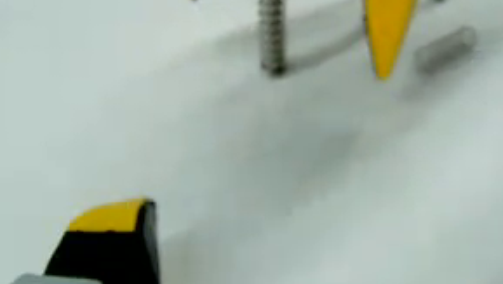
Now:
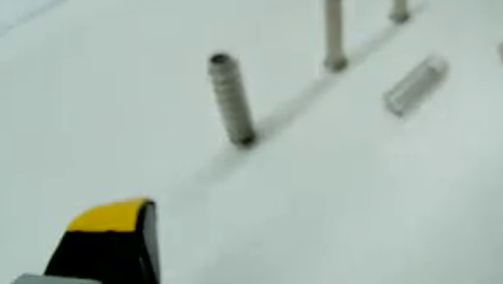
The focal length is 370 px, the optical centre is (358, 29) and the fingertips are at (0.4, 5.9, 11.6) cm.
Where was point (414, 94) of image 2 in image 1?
[444, 59]
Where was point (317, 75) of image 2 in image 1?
[354, 27]
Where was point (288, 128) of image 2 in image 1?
[319, 66]
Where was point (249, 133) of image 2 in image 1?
[281, 64]
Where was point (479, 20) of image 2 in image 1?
out of view
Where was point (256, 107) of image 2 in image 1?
[292, 43]
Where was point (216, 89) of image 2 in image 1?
[263, 10]
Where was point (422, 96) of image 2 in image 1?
[450, 63]
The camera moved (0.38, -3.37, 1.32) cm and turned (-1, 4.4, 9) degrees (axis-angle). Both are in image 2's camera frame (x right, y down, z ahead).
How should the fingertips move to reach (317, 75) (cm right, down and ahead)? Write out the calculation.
In image 1: (354, 27)
Lens distortion: small
Without the rotation = (354, 27) rotated by (1, -4.4, -9) degrees = (325, 23)
Shift in y = 23 - 75 = -52 px
Pixels from centre = 23 - 29 = -6 px
Depth = (focal length * move down - pixels from centre * move ahead) / shift = (370 * (-3.37) - (-6) * 1.32) / (-52) = (-1246.9 - (-7.92)) / (-52) = -1238.98 / (-52) = 23.8 cm
Right of the camera = (x - centre x) * depth / focal length = (317 - 358) * 23.8 / 370 = -2.6 cm
Down from the camera = (y - centre y) * depth / focal length = (75 - 29) * 23.8 / 370 = 3.0 cm
From the fingertips = (right, down, depth) - fingertips = (-2.6, 3.0, 23.8) - (0.4, 5.9, 11.6) = (-3.0, -2.9, 12.2) cm
Would the fingertips close on that exact spot? no
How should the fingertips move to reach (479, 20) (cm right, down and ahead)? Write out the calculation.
In image 1: out of view, so can't triangulate
Depth: about 30.4 cm
Right of the camera: about 10.3 cm
Down from the camera: about -0.8 cm
From the fingertips = (right, down, depth) - fingertips = (10.3, -0.8, 30.4) - (0.4, 5.9, 11.6) = (9.9, -6.7, 18.8) cm
Would the fingertips close on that exact spot? no
